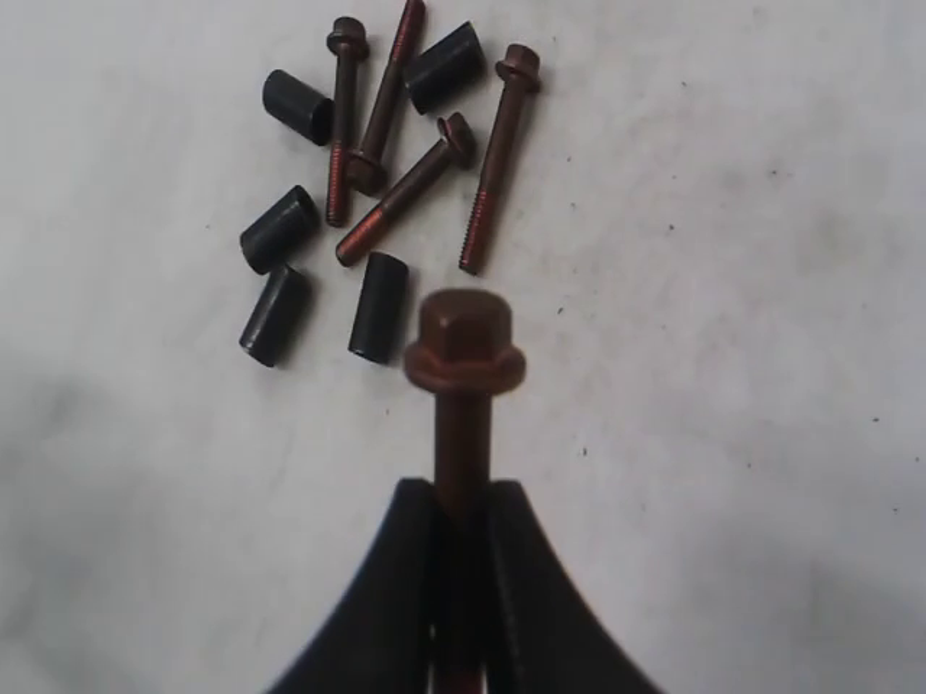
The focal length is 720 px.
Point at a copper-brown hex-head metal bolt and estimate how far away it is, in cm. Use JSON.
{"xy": [518, 68], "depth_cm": 27.2}
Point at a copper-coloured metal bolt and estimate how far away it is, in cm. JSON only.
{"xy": [465, 360], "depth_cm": 9.8}
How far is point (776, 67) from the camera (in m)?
0.247
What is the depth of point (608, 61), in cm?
27.3
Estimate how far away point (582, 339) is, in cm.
25.8
